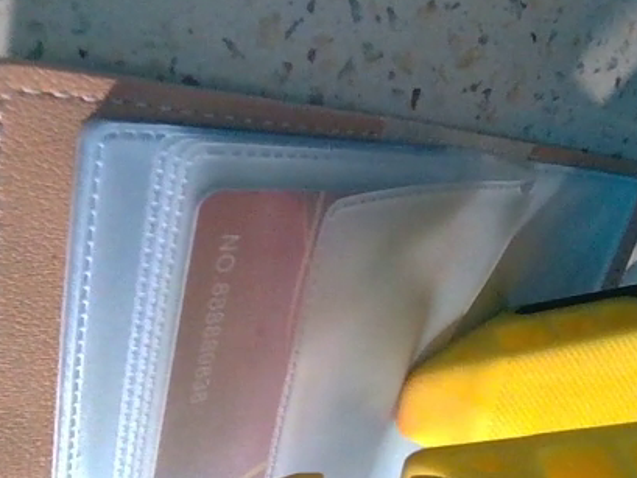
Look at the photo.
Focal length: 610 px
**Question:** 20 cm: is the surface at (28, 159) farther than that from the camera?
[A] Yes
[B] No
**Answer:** B

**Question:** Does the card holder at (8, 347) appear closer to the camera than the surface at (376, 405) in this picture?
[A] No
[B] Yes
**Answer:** B

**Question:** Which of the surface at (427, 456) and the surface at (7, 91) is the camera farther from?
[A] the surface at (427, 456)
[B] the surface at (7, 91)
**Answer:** A

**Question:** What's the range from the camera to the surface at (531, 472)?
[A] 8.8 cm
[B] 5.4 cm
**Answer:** A

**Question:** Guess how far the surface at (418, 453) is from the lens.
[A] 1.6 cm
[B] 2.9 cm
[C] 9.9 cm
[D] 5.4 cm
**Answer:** C

